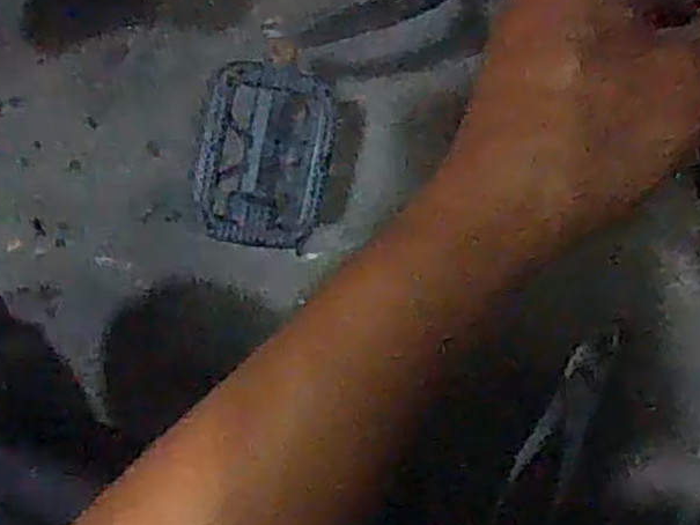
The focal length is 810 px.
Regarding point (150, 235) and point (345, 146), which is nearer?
point (345, 146)

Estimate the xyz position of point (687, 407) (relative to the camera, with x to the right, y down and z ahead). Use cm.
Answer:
(23.0, 9.8, 56.8)

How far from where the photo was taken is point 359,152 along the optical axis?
43.0cm

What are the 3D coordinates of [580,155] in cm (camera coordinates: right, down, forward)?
(5.9, -2.8, 21.1)

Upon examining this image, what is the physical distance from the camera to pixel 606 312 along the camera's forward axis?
1.897ft

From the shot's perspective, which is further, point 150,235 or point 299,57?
point 150,235

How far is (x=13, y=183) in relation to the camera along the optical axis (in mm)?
649

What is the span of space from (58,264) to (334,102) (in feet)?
1.067

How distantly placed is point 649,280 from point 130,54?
433mm

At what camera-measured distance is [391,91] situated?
423 mm

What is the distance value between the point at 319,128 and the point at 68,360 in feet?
1.090

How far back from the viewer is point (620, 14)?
217mm

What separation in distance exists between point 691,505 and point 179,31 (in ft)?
1.674

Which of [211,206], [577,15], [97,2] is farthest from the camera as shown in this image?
[97,2]

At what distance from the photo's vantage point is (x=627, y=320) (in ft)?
1.895

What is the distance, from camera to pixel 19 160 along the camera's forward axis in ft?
2.135

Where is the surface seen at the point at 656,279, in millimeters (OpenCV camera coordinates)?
(214, 11, 578)

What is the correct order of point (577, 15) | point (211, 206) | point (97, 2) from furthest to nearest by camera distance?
point (97, 2)
point (211, 206)
point (577, 15)

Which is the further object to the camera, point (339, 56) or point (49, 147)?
point (49, 147)

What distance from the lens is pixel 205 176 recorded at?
405 millimetres

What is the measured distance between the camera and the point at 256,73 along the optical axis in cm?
40.4

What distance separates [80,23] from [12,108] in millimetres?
92

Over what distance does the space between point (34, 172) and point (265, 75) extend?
1.072 ft
